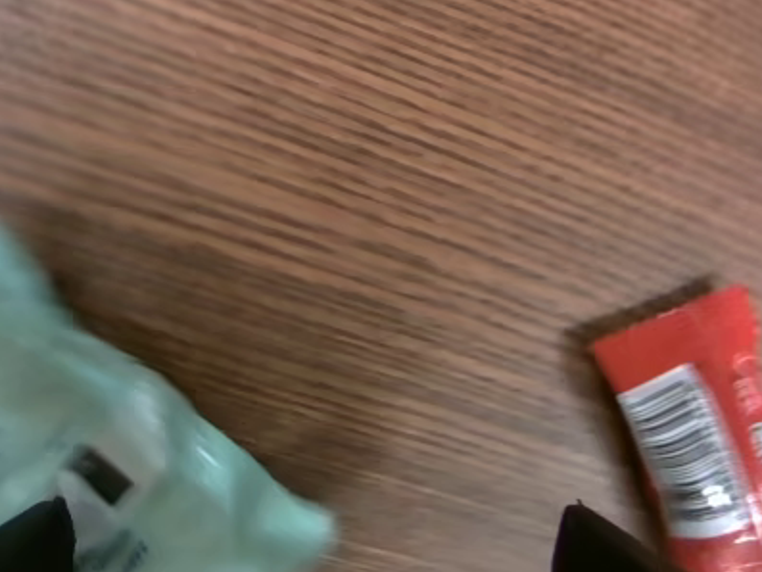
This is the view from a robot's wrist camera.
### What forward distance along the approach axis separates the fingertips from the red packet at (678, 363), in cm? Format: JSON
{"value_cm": 3.4}

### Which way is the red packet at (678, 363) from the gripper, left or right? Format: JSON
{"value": "right"}

